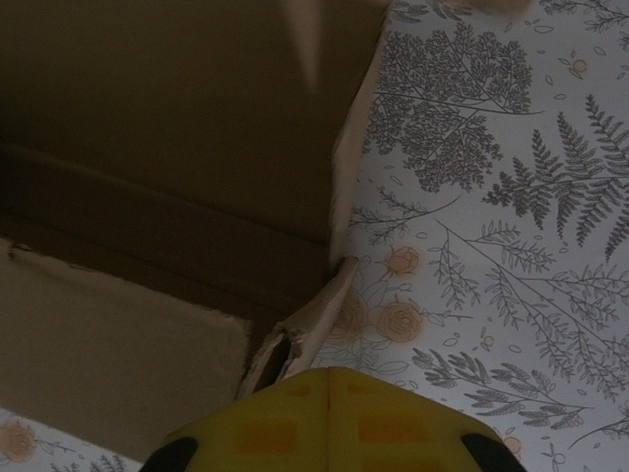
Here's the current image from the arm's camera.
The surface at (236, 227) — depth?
278 millimetres

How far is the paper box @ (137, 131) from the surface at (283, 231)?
108 millimetres

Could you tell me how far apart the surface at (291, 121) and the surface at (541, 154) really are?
159 millimetres

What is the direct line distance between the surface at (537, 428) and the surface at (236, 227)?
230 millimetres

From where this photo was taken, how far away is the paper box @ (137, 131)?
255 millimetres

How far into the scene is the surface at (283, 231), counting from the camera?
272 millimetres

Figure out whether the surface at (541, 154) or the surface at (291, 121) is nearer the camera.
the surface at (291, 121)

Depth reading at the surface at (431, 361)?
271 millimetres

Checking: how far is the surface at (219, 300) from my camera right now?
270 millimetres

